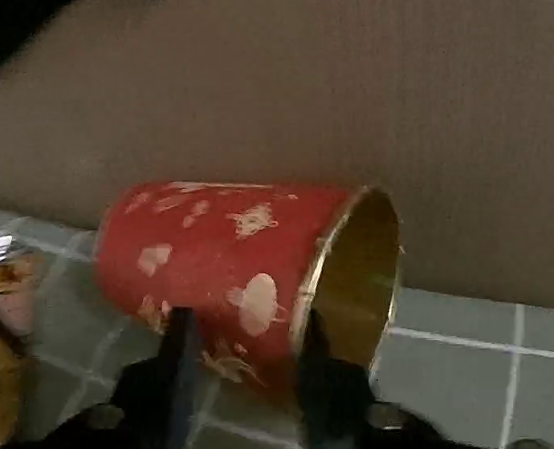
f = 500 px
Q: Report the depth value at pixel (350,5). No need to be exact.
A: 11 centimetres
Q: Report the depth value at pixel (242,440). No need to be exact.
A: 15 centimetres
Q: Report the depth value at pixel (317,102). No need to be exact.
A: 13 centimetres
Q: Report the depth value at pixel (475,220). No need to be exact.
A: 14 centimetres
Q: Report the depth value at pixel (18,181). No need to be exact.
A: 22 centimetres
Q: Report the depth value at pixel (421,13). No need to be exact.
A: 10 centimetres
